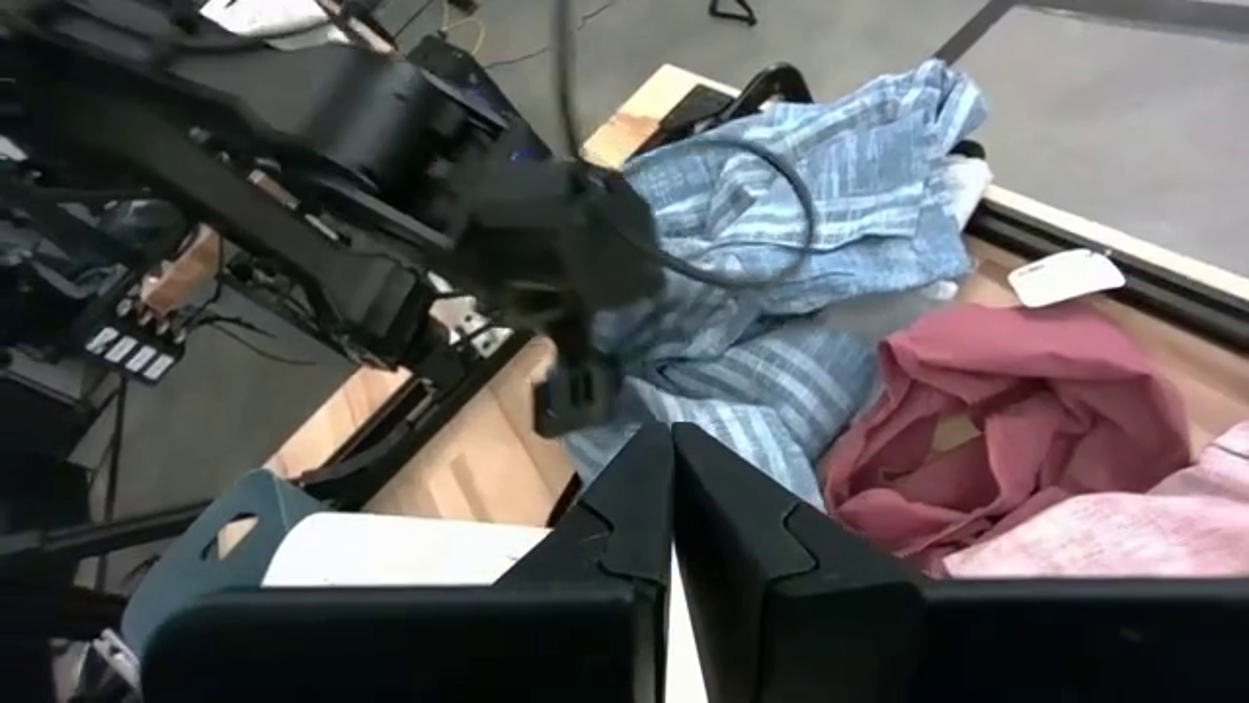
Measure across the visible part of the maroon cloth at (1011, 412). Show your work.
Physical size: about 17.3 cm
Opposite edges: (822, 491), (1145, 357)
Size in pixels = sqrt((1145 - 822)^2 + (491 - 357)^2) = 350 px
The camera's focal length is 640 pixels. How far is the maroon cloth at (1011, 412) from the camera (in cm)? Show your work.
Depth = focal length * physical size / size in pixels = 640 * 17.3 / 350 = 31.6 cm
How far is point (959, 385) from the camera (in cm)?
34.2
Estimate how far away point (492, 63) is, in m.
3.073
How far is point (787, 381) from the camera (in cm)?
39.6
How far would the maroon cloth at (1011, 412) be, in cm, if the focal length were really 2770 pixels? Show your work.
Depth = focal length * physical size / size in pixels = 2770 * 17.3 / 350 = 136.9 cm
